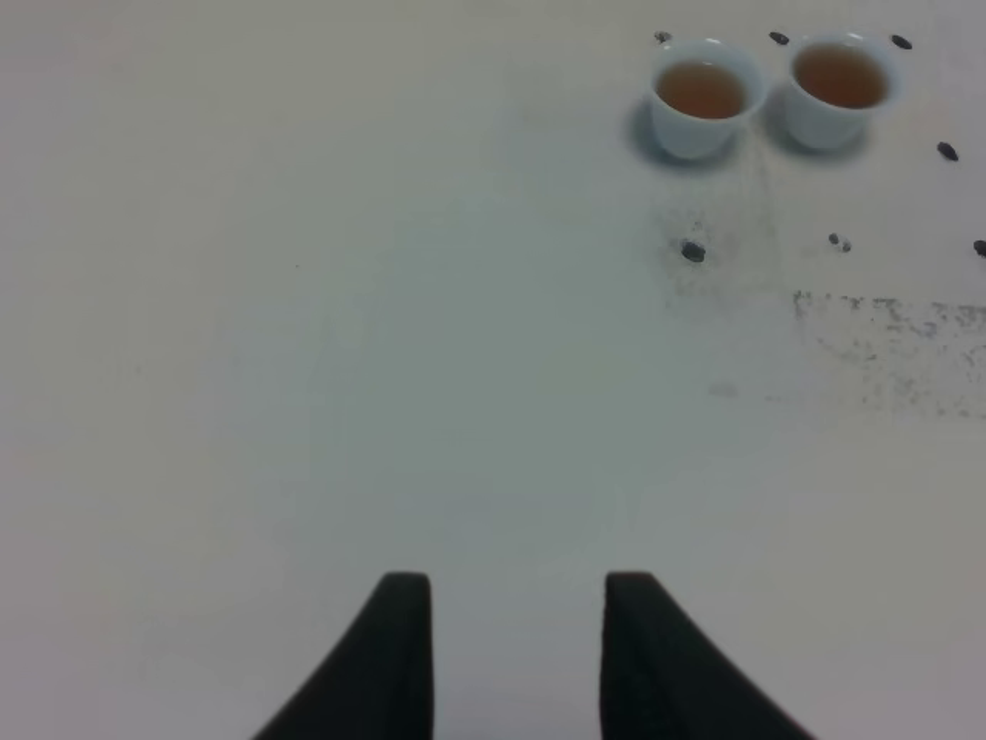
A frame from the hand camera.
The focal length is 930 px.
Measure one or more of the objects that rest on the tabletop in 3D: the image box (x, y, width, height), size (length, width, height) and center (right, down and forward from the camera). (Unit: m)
white cup: [649, 39, 118, 121], [0.053, 0.050, 0.044], [0.100, -0.124, 0.460] m

